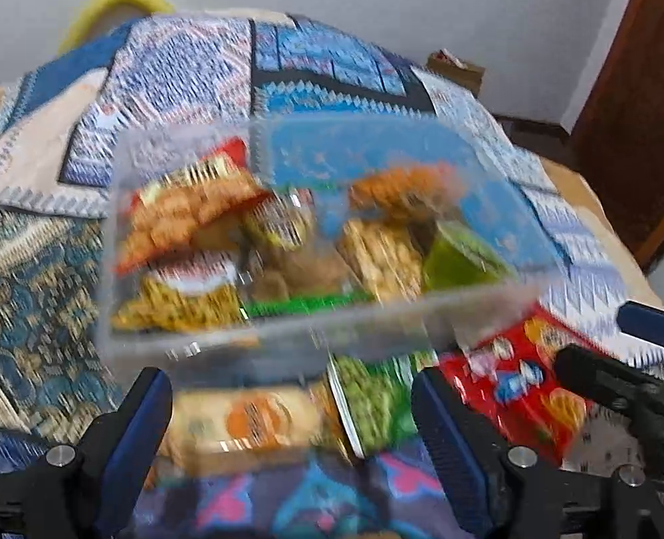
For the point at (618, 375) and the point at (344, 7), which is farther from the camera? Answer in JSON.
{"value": "point at (344, 7)"}

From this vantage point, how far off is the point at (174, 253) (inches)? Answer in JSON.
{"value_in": 7.7}

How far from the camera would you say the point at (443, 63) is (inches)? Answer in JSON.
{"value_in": 46.4}

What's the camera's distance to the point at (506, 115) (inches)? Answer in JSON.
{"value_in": 71.7}

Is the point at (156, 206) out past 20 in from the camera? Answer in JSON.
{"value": false}

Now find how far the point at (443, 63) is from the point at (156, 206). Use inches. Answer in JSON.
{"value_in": 49.5}

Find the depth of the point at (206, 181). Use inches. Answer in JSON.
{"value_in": 7.9}

